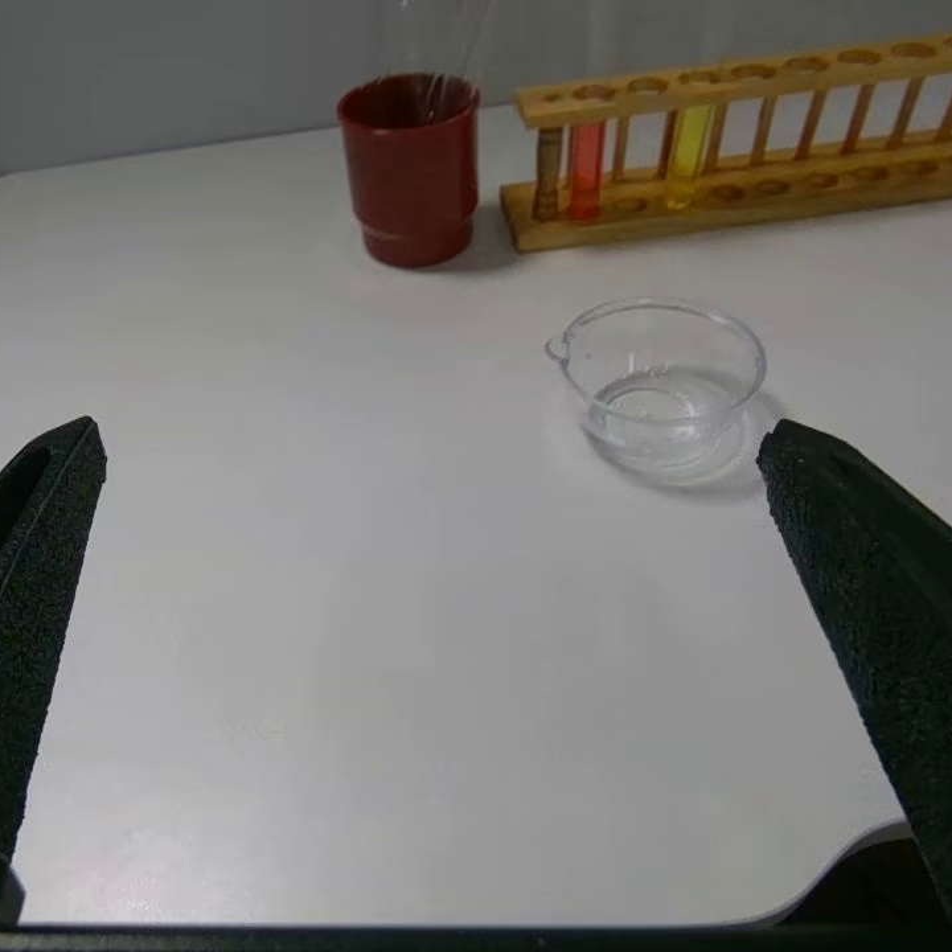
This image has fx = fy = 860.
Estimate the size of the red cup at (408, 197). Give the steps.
Physical size ~ 11.5 cm
Edge pixels: (408, 74), (408, 266)
Apparent size = 266 - 74 = 192 px
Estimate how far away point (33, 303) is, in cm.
53.5
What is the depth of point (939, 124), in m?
0.550
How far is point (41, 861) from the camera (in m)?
0.290
